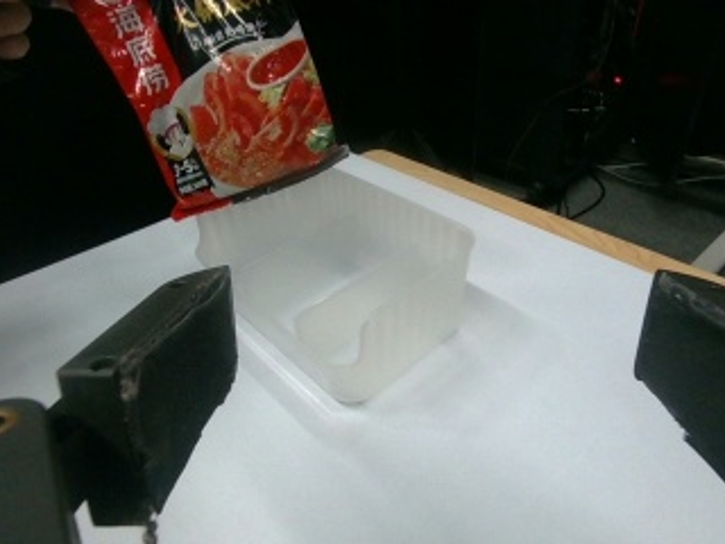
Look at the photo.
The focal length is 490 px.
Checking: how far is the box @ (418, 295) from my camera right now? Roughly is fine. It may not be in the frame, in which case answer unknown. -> 337 mm.
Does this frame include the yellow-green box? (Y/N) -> N
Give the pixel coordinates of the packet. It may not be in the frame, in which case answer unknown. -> (218, 96)
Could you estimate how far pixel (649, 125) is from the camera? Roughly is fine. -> It's about 1791 mm away.
